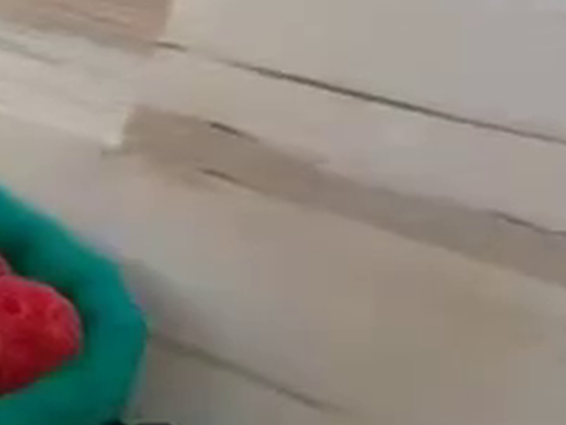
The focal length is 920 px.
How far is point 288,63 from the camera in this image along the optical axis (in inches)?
5.32

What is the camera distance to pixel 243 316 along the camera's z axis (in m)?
0.131

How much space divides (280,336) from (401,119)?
33mm

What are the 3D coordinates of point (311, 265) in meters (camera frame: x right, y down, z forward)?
(0.003, 0.008, 0.131)

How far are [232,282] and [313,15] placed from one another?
0.039 m

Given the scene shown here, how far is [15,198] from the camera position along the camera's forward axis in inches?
5.33

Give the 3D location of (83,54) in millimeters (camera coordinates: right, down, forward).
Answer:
(-30, -24, 138)

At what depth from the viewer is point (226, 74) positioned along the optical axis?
0.136m

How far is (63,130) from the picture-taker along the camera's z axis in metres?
0.136

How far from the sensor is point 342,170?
132mm

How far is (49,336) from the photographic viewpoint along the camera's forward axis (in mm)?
105

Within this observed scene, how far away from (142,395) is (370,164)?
0.148 ft

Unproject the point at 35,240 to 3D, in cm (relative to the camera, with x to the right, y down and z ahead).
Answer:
(-3.5, 0.4, 12.8)

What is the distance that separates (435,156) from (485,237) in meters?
0.013

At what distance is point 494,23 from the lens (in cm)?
13.4

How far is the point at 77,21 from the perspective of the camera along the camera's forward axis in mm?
139

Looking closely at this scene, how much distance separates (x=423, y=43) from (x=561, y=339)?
4.3 centimetres
